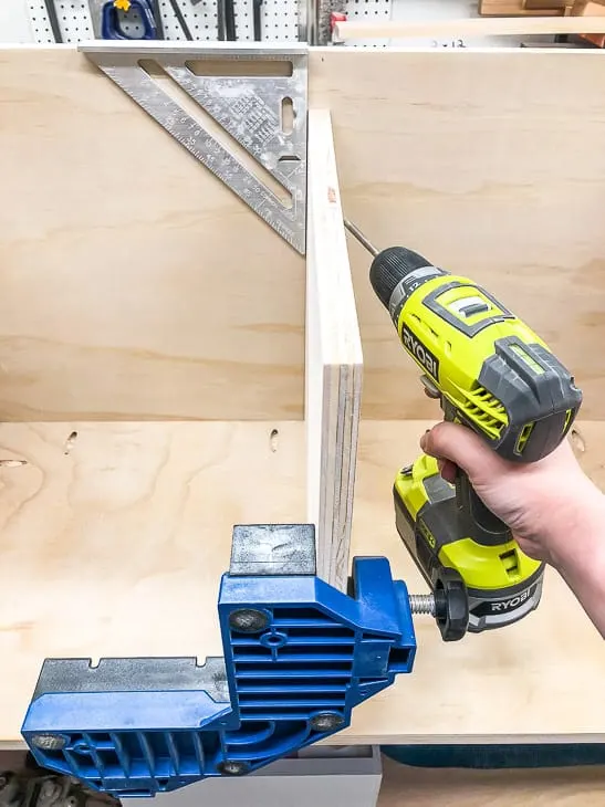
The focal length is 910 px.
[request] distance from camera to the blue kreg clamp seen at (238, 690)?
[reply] Maybe 42.0 centimeters.
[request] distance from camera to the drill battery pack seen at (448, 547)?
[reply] Maybe 54.0 centimeters.
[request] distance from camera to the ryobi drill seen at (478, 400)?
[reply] Maybe 46.1 centimeters.
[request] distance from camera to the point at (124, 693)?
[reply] Maybe 43.5 centimeters.
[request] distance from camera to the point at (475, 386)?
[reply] Maybe 46.2 centimeters.
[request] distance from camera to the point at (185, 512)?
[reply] Maybe 65.0 centimeters.
